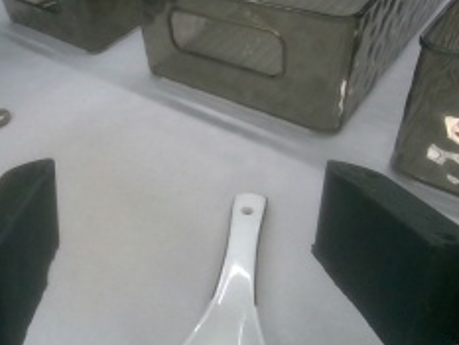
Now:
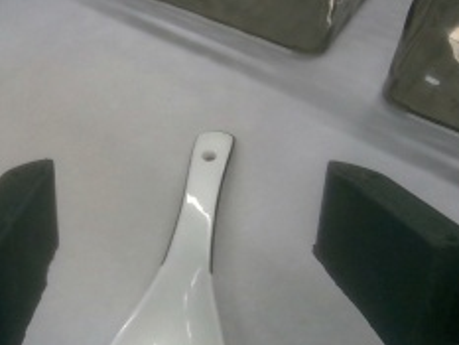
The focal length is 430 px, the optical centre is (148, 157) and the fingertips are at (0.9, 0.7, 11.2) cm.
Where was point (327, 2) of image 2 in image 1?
[340, 93]
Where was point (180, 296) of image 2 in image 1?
[229, 326]
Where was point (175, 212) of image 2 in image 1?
[220, 257]
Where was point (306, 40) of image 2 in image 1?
[323, 122]
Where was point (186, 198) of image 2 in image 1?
[229, 245]
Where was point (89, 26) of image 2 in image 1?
[134, 107]
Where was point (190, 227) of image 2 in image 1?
[235, 269]
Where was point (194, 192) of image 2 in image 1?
[236, 240]
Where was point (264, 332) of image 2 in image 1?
out of view
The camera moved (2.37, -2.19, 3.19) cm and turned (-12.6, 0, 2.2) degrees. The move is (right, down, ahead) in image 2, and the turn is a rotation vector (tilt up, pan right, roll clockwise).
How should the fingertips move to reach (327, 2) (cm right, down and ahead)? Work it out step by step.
Same point in image 1: (340, 93)
Lens distortion: small
Without the rotation = (340, 93) rotated by (12.6, 0, -2.2) degrees = (347, -17)
Parallax in x = 347 - 327 = 20 px
Pixels from centre = 347 - 148 = 199 px
Depth = (focal length · move right - pixels from centre · move ahead) / parallax = (430 · 2.37 - 199 · 3.19) / 20 = (1019.1 - 634.81) / 20 = 384.29 / 20 = 19.2 cm
Right of the camera = (x - centre x) · depth / focal length = (327 - 148) · 19.2 / 430 = 8.0 cm
Down from the camera = (y - centre y) · depth / focal length = (2 - 157) · 19.2 / 430 = -6.9 cm
Offset = (right, down, depth) - fingertips = (8.0, -6.9, 19.2) - (0.9, 0.7, 11.2) = (7.1, -7.6, 8.0) cm
Is that point where the fingertips would close? no
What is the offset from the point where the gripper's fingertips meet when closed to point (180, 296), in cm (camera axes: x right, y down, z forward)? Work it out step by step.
Same point in image 1: (229, 326)
Lens distortion: small
Without the rotation = (229, 326) rotated by (12.6, 0, -2.2) degrees = (229, 221)
Parallax in y = 221 - 296 = -75 px
Pixels from centre = 221 - 157 = 64 px
Depth = (focal length · move down - pixels from centre · move ahead) / parallax = (430 · (-2.19) - 64 · 3.19) / (-75) = (-941.7 - 204.16) / (-75) = -1145.86 / (-75) = 15.3 cm
Right of the camera = (x - centre x) · depth / focal length = (180 - 148) · 15.3 / 430 = 1.1 cm
Down from the camera = (y - centre y) · depth / focal length = (296 - 157) · 15.3 / 430 = 4.9 cm
Offset = (right, down, depth) - fingertips = (1.1, 4.9, 15.3) - (0.9, 0.7, 11.2) = (0.2, 4.2, 4.1) cm
Is that point where the fingertips would close? no
